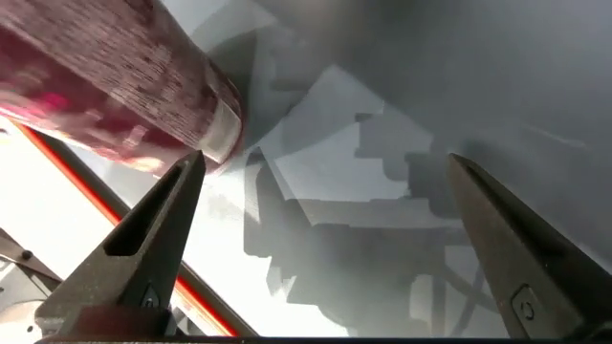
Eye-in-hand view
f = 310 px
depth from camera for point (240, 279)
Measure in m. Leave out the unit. 0.176
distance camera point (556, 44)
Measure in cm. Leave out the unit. 18.5
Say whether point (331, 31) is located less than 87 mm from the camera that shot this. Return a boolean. False
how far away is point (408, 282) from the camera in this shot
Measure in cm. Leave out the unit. 16.9
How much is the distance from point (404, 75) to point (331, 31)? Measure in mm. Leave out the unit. 54
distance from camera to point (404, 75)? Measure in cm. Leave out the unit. 19.0
